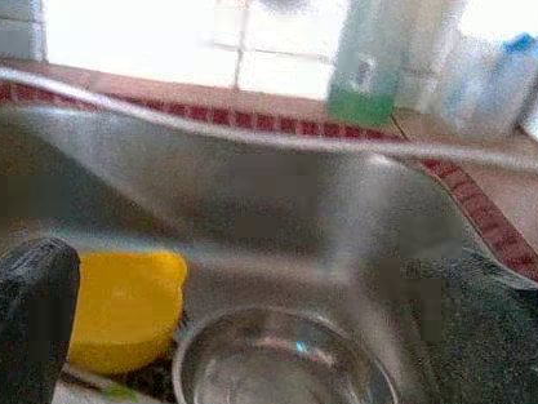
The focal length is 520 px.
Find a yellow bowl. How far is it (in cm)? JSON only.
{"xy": [119, 310], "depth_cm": 36.2}
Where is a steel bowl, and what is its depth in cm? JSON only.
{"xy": [287, 373], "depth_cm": 39.5}
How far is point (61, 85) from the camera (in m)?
0.423
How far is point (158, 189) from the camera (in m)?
0.452
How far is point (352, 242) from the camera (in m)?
0.448
